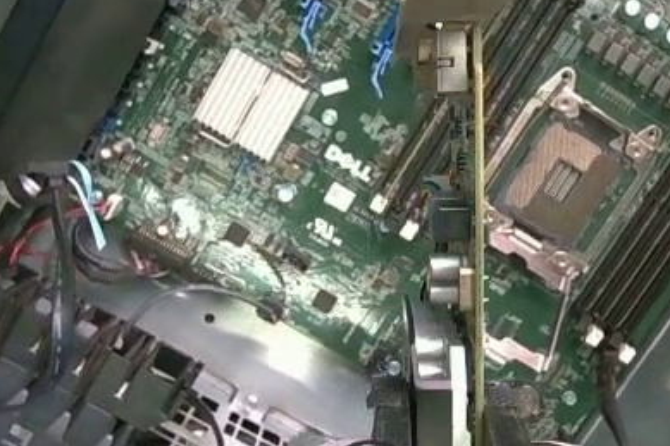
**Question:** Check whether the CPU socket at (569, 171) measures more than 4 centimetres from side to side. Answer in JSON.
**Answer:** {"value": true}

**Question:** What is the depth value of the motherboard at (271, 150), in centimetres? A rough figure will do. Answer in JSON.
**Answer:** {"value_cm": 34}

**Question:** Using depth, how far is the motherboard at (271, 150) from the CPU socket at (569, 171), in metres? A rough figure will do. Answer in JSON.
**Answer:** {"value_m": 0.16}

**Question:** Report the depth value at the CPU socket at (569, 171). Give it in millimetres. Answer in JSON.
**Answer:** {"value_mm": 360}

